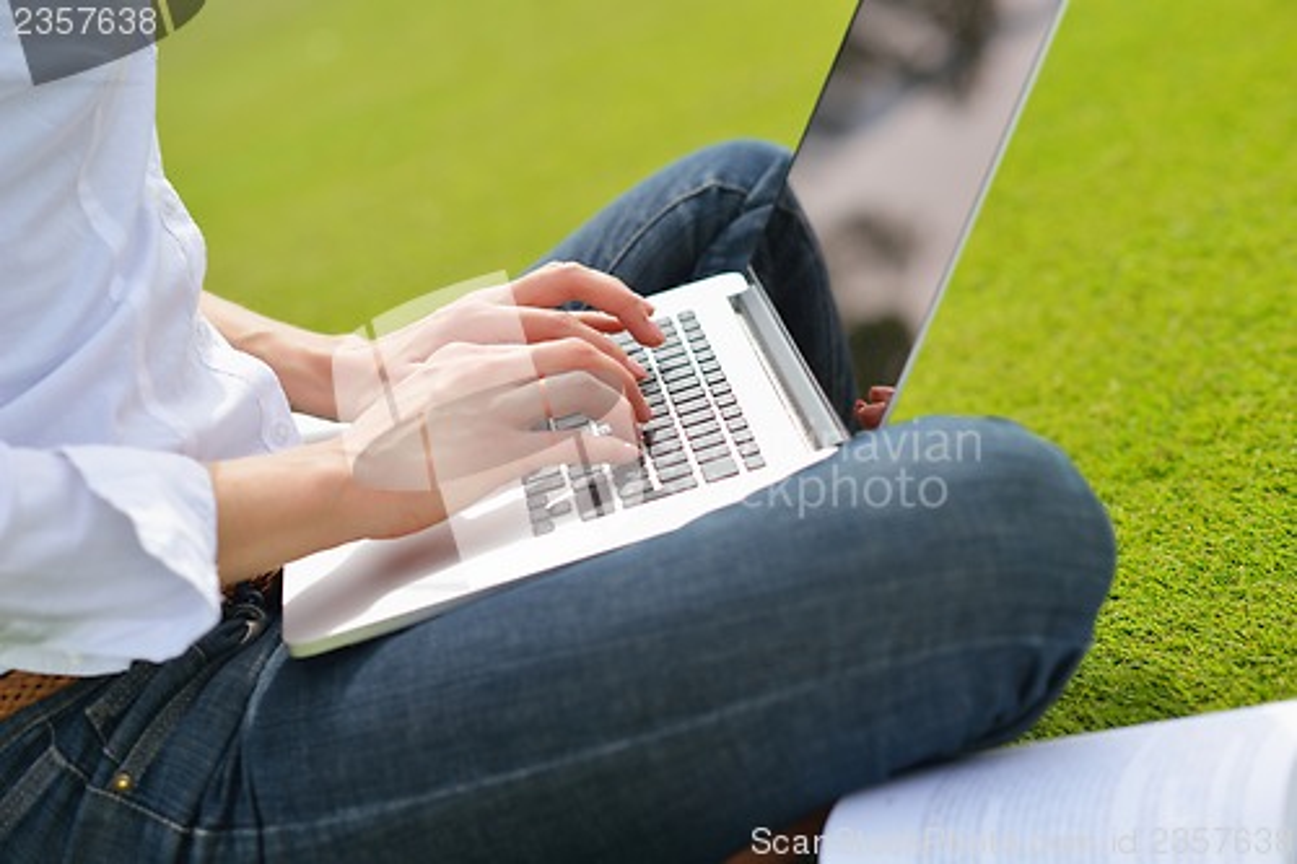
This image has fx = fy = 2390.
Question: How far into the scene is the laptop keyboard, counting from the camera (cm)?
Answer: approximately 107.8 cm

